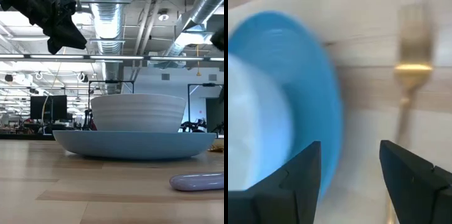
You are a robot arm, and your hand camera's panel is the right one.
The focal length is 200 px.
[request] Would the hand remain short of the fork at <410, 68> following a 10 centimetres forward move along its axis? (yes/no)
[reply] no
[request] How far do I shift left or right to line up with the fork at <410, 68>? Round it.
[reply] From here, 0.05 metres right.
